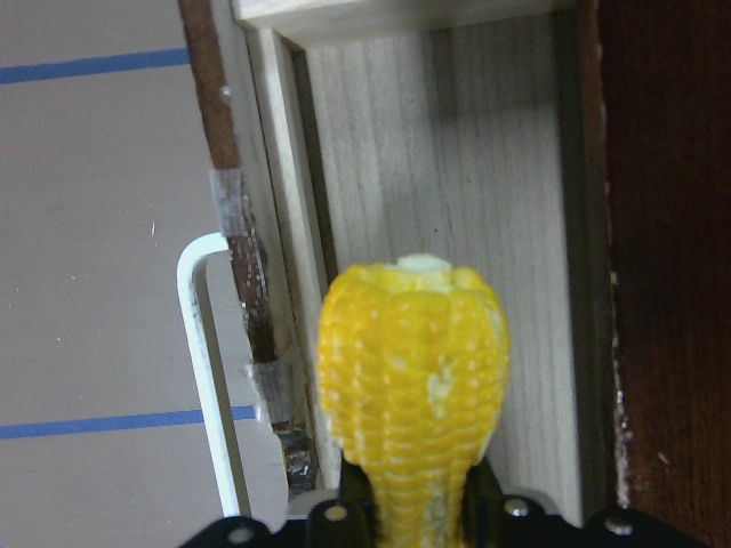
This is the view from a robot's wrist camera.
Along the viewing direction, how far away is the spot at pixel <516, 489>? (Unit: centimetres) Format: JSON
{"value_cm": 12.3}

What is the distance between the camera and the spot at pixel <252, 72>? (Unit: centimetres) Format: JSON
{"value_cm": 17.3}

checking depth order, the spot at pixel <51, 348> or the spot at pixel <473, 339> nearer the camera? Format: JSON
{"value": "spot at pixel <473, 339>"}

Is the spot at pixel <21, 344> nearer the camera than the spot at pixel <651, 336>, or is it the reverse? Format: JSON
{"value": "spot at pixel <651, 336>"}

In three-dimensional space, how far apart are the spot at pixel <651, 336> and the spot at pixel <516, 489>? (Unit: centimetres) Format: JSON
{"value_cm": 5.9}

Depth reading at the spot at pixel <559, 413>? (Unit: centimetres) Format: JSON
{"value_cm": 22.7}

How much is the distance from the spot at pixel <51, 348> to the spot at pixel <559, 413>? (Unit: centimetres) Format: JSON
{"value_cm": 33.1}

